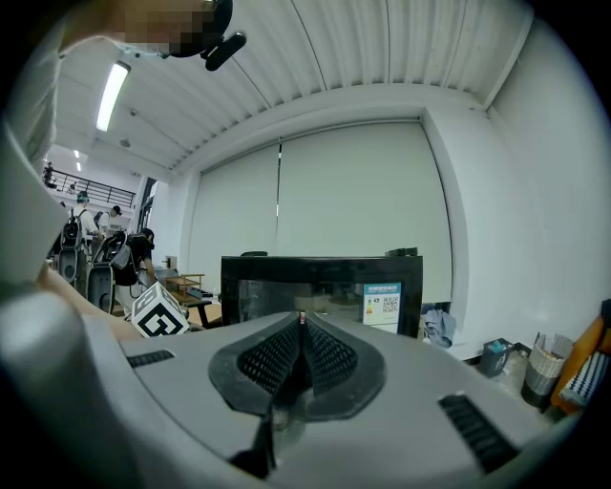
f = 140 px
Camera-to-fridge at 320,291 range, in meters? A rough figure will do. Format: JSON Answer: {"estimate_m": 0.3}
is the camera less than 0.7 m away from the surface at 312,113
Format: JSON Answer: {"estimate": false}
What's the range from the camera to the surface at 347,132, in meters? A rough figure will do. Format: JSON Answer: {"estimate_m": 1.4}
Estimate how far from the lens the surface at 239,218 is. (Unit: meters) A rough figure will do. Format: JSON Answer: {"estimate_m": 1.8}
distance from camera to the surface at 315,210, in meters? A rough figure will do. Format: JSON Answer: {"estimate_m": 1.4}
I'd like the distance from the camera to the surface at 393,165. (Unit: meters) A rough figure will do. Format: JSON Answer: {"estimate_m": 1.2}
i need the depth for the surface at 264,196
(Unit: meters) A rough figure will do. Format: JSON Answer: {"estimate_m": 1.7}
